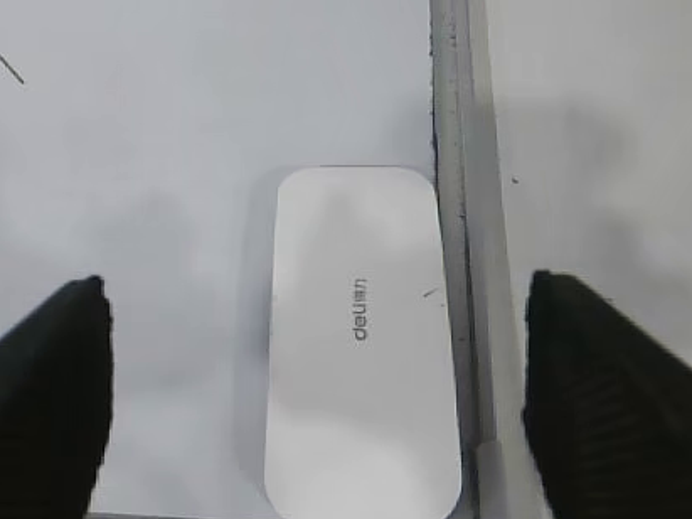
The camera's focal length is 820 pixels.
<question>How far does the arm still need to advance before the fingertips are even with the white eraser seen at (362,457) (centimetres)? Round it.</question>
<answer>9 centimetres.</answer>
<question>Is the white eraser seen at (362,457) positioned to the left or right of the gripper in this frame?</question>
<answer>Right.</answer>
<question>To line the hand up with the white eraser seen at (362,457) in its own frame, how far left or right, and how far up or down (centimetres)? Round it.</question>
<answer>Right 2 centimetres, down 12 centimetres.</answer>
